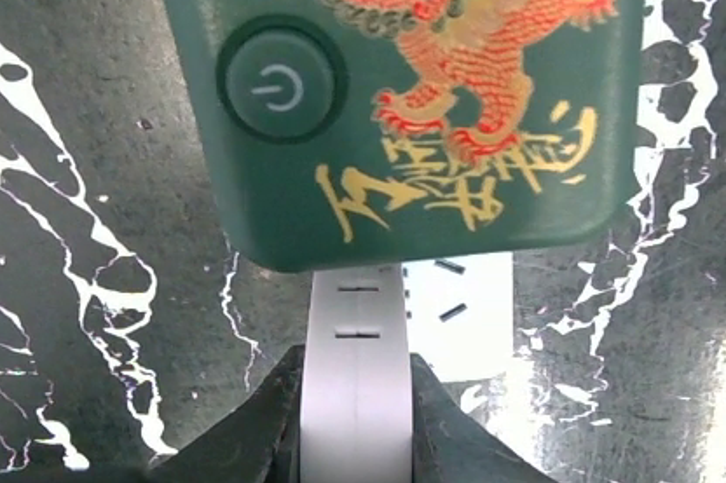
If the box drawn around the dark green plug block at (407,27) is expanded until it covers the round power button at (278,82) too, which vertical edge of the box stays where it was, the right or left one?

Right

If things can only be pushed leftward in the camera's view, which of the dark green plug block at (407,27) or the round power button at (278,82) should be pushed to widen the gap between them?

The round power button

